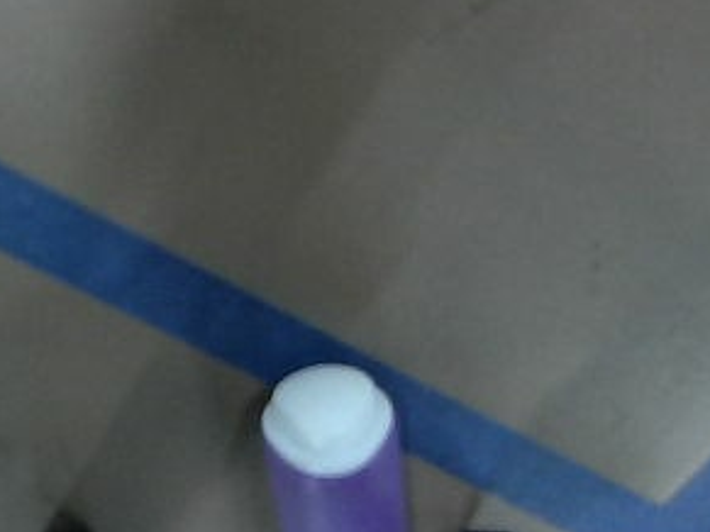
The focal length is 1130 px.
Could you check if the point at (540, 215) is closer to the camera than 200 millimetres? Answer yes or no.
Yes
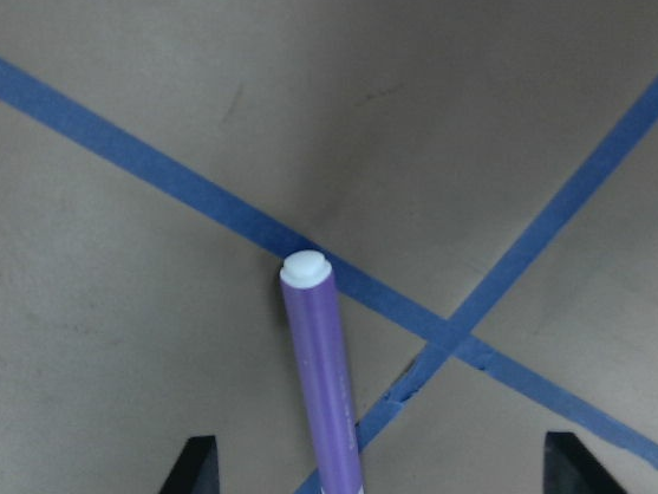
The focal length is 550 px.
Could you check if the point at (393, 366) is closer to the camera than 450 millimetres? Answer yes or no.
Yes
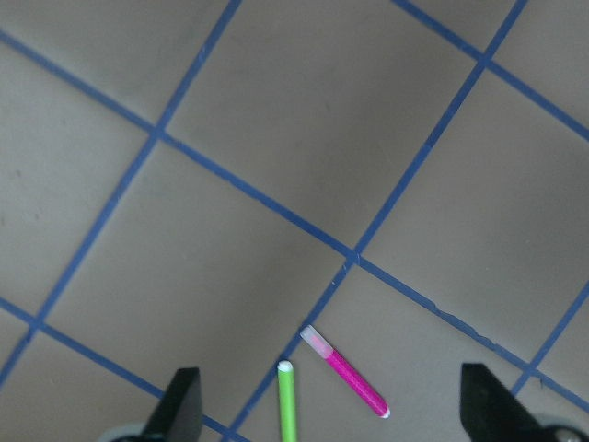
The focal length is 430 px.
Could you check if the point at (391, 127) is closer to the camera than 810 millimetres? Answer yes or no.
Yes
